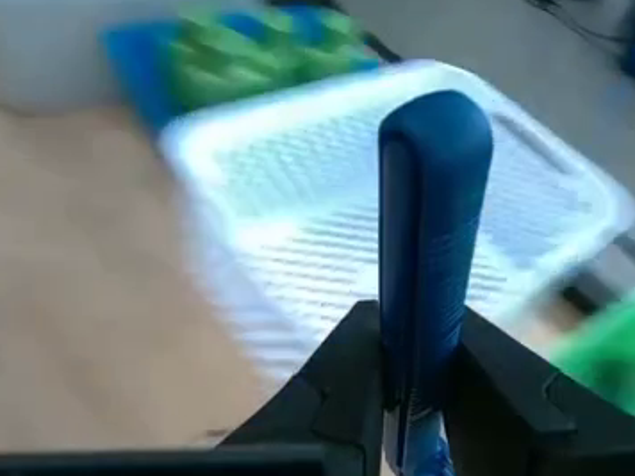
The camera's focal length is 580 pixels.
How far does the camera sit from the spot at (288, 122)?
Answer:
30.3 centimeters
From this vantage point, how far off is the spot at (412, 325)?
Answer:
7.8 centimeters
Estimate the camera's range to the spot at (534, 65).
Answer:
251.9 centimeters
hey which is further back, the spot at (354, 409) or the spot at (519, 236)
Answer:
The spot at (519, 236)
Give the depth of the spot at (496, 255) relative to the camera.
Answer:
35.7 centimeters
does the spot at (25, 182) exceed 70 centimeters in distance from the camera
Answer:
No
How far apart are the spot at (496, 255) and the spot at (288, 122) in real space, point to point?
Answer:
15.6 centimeters
